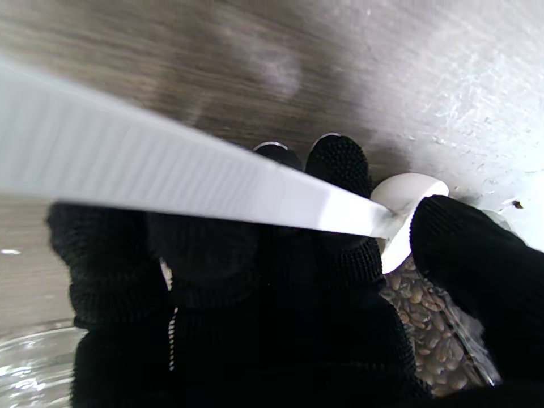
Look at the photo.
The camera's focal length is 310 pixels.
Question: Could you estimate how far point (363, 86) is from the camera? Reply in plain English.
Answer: The camera is separated from point (363, 86) by 8.7 cm.

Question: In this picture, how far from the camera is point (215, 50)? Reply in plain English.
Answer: From the viewpoint of this photo, point (215, 50) is 6.4 cm away.

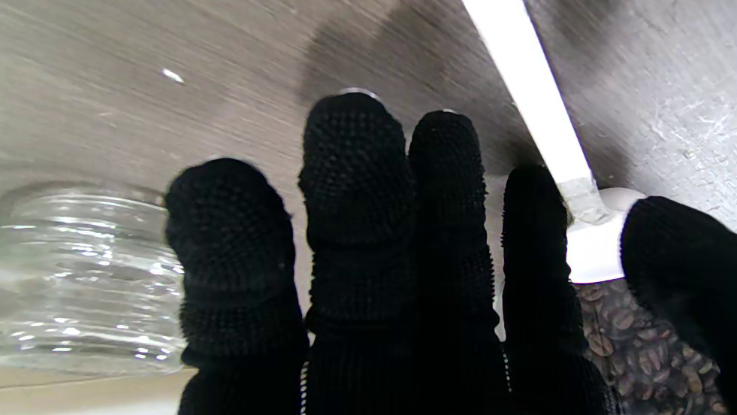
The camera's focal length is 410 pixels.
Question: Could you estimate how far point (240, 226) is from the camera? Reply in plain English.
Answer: The camera is separated from point (240, 226) by 6.5 cm.

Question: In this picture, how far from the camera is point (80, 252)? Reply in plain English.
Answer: From the viewpoint of this photo, point (80, 252) is 14.8 cm away.

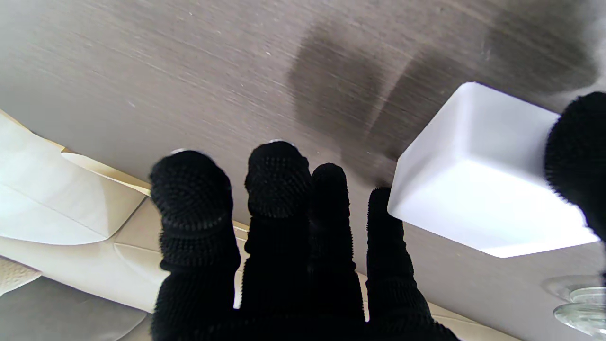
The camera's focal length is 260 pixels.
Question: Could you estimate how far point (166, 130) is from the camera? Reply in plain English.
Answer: The camera is separated from point (166, 130) by 19.4 cm.

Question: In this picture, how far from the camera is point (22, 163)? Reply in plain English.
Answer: From the viewpoint of this photo, point (22, 163) is 35.9 cm away.

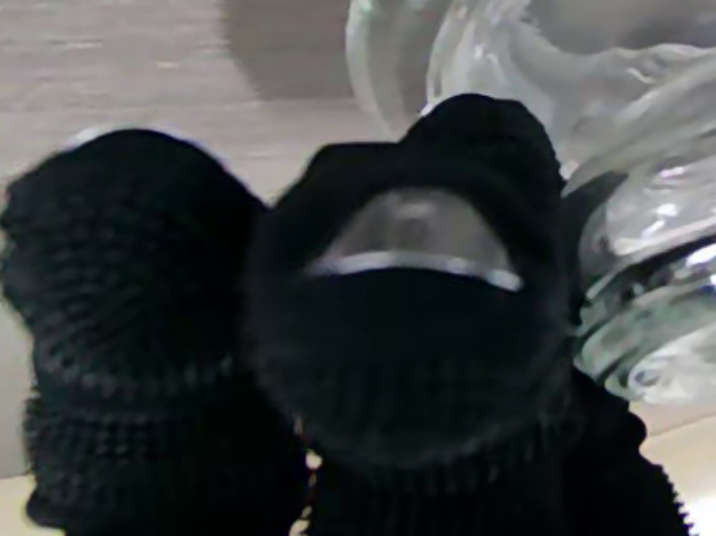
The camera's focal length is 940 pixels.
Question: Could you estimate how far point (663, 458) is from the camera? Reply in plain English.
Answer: The camera is separated from point (663, 458) by 31.8 cm.

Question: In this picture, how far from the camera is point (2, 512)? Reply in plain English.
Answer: From the viewpoint of this photo, point (2, 512) is 33.8 cm away.

